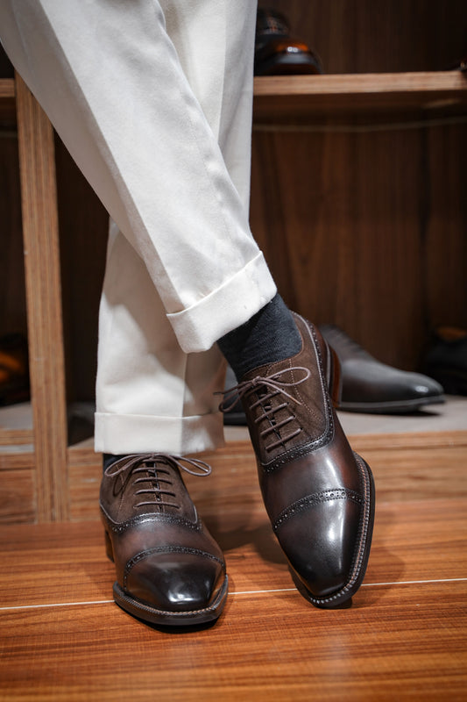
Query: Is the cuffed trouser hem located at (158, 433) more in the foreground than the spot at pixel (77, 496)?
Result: yep
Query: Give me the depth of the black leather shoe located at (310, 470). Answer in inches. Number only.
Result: 36.9
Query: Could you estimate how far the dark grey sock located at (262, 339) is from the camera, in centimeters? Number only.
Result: 97.3
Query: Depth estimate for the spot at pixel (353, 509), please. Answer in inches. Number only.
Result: 36.1
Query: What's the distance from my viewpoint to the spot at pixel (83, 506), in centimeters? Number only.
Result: 117.9
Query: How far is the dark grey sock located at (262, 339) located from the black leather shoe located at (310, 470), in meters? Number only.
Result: 0.146
